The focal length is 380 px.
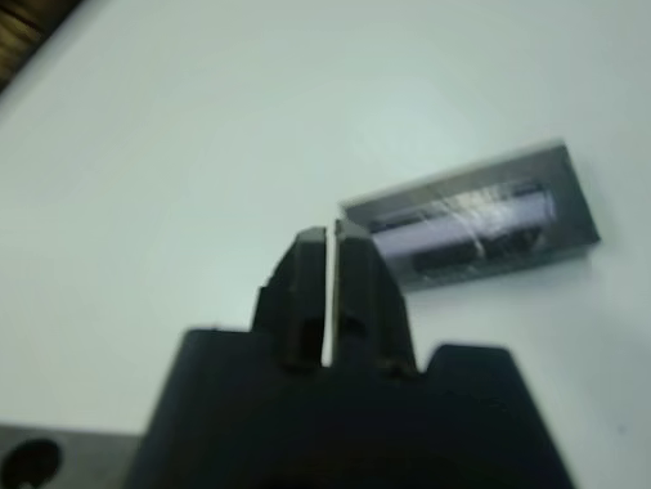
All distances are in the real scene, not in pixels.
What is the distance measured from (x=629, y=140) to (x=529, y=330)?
11.4 centimetres

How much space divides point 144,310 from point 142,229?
75 mm

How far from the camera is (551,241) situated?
0.176 m

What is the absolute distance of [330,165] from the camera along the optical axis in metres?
0.275

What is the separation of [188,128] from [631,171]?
33.2 cm

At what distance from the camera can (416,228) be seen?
20.2 centimetres

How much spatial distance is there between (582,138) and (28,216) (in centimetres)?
50.7

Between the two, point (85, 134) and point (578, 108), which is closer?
point (578, 108)

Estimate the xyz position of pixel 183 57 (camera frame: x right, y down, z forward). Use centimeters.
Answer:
(-14.4, -19.0, 39.7)

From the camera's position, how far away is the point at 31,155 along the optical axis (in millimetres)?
458

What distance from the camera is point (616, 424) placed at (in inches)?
6.43

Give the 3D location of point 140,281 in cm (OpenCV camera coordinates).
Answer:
(-15.2, 3.0, 31.1)

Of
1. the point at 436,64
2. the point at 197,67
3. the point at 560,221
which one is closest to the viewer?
the point at 560,221

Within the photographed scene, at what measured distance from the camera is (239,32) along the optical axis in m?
0.373

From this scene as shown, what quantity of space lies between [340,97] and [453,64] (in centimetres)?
8.2

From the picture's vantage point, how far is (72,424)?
292mm

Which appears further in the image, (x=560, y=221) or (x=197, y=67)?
(x=197, y=67)

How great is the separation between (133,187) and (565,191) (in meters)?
0.343

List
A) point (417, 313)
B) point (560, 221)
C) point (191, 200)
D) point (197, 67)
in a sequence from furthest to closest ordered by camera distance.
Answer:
point (197, 67) > point (191, 200) > point (417, 313) > point (560, 221)

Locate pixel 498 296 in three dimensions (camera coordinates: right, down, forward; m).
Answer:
(0.092, 0.028, 0.200)

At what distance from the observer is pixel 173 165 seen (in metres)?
0.344

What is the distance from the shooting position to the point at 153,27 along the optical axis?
0.440 m

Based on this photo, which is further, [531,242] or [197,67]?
[197,67]
